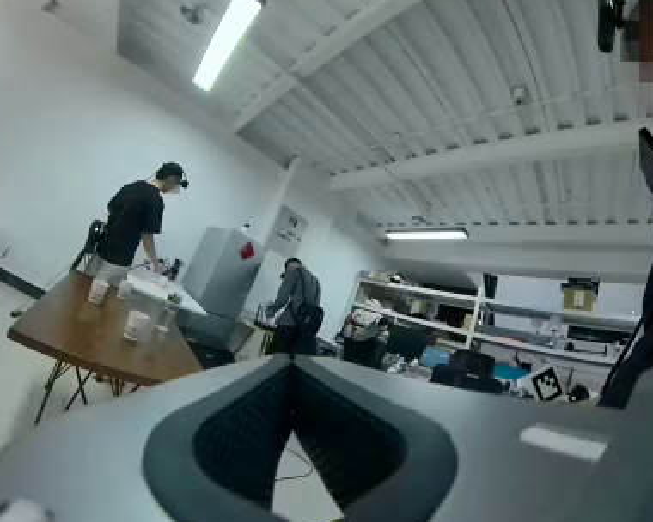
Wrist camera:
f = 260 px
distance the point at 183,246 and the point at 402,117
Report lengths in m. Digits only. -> 2.56
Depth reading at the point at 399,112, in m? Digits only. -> 2.05
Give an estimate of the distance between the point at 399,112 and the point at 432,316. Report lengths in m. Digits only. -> 2.83
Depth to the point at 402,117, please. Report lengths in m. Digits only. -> 2.09
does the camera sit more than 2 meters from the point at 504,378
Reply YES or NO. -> YES
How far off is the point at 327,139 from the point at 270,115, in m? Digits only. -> 0.71
